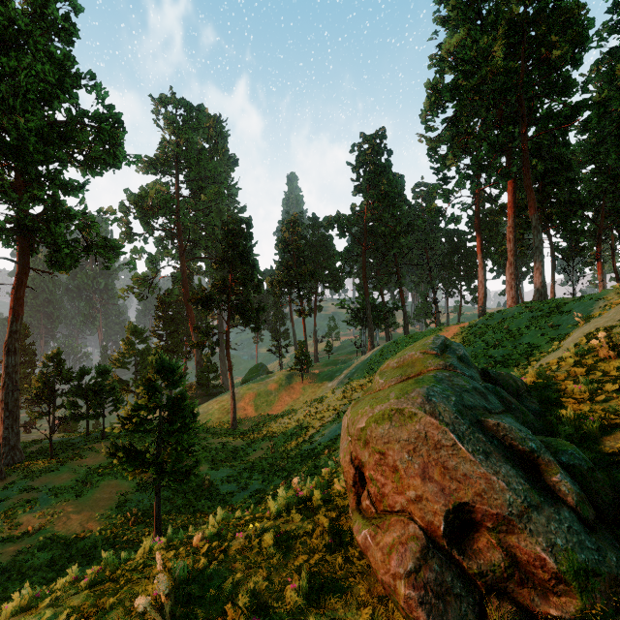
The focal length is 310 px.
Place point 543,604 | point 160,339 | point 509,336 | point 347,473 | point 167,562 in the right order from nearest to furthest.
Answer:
point 543,604 < point 347,473 < point 167,562 < point 509,336 < point 160,339

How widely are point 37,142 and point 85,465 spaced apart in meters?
21.4

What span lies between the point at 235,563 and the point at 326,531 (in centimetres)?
152

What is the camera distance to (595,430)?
4992 millimetres

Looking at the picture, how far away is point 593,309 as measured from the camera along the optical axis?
1703cm

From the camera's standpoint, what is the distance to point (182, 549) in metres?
5.86

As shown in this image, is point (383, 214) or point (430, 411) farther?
point (383, 214)

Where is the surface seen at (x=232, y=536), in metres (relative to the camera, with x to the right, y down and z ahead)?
(-1.53, 4.43, 6.07)

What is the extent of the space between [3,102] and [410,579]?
1253 inches

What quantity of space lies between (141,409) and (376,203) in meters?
44.3

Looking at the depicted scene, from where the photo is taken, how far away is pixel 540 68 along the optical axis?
27.5 meters

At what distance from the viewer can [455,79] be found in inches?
1287

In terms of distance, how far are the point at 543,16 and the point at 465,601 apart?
39.1 m

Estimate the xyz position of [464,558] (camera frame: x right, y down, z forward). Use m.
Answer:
(1.61, 2.58, 3.22)

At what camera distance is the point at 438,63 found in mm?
34812

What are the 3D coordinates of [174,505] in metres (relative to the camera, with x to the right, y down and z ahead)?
(-7.91, 11.43, 18.16)

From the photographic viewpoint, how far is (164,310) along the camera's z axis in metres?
60.9

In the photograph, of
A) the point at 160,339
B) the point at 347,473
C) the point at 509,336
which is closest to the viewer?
the point at 347,473

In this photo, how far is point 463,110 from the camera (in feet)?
99.0

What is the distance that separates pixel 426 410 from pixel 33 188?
29.5m

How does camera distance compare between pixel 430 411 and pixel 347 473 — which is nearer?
pixel 430 411

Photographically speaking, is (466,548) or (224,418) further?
(224,418)

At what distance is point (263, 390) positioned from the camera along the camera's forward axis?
4203 centimetres
